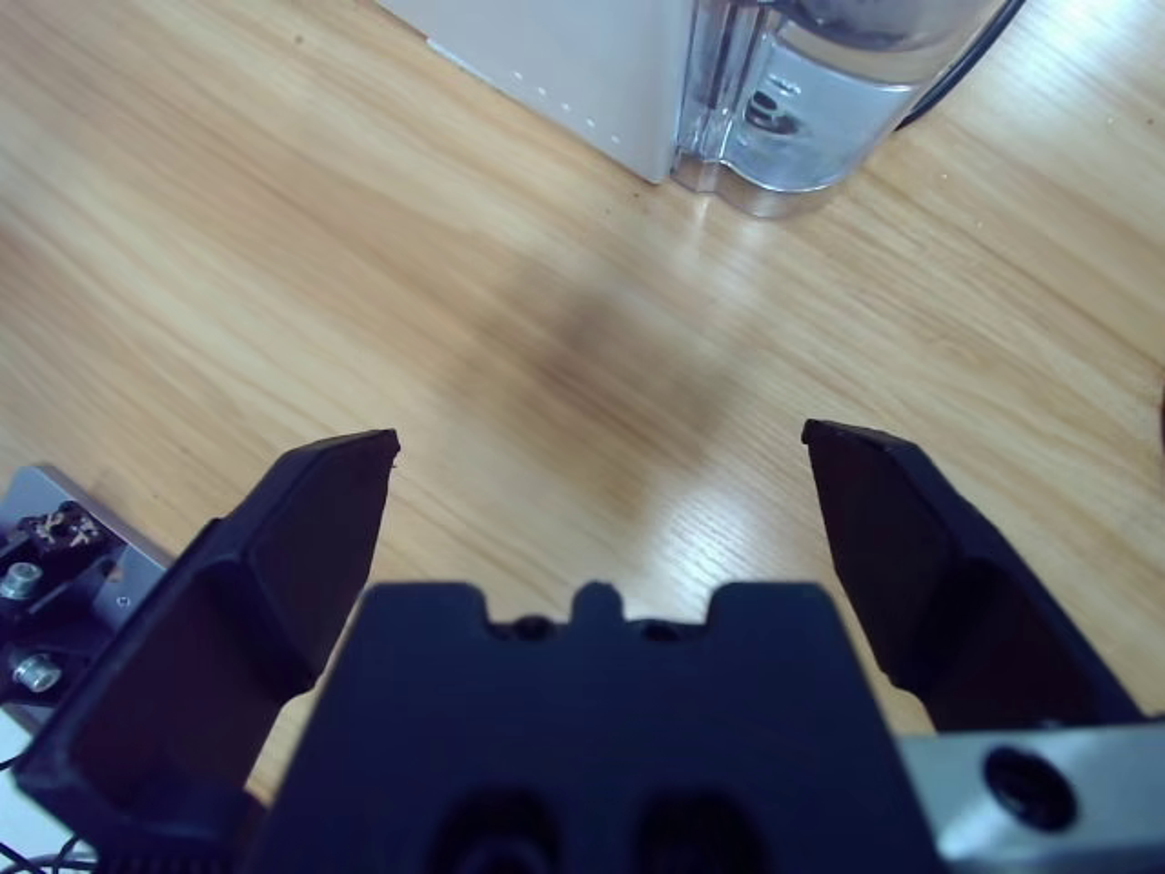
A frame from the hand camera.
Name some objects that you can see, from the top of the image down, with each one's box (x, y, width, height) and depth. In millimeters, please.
1. black cable: [897, 0, 128, 131], 222 mm
2. clear plastic container: [674, 0, 331, 217], 159 mm

